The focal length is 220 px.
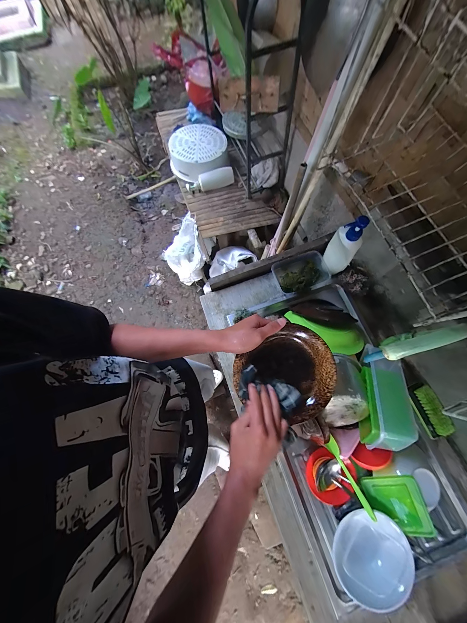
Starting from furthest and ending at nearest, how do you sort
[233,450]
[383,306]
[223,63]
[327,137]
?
1. [223,63]
2. [383,306]
3. [327,137]
4. [233,450]

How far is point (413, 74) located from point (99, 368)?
31.28 inches

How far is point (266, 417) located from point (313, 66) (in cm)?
80.8

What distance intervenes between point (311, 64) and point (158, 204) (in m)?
1.81

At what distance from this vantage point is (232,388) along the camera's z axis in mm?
635

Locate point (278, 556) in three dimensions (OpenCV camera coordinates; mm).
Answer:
(248, 1336, 1173)

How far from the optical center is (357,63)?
0.46 meters

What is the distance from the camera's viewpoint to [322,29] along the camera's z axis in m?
0.46

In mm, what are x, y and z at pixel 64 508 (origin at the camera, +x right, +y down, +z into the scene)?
(-135, 157, 172)

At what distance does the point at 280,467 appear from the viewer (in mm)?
576

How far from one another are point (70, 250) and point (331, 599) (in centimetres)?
240.1

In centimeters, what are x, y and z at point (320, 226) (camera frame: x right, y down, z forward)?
(38.9, -37.9, 96.5)

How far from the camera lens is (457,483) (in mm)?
576

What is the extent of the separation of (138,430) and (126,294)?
1.57 meters

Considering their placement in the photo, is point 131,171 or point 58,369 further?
point 131,171

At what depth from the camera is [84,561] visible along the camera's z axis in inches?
6.72

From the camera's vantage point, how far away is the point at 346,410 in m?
0.50

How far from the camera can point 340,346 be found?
55.5 centimetres

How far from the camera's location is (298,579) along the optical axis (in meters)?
0.52

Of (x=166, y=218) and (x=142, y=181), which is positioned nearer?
(x=166, y=218)

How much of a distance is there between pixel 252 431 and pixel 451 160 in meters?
0.67

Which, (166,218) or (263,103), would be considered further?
(166,218)

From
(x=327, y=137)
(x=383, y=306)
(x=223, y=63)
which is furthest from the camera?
(x=223, y=63)
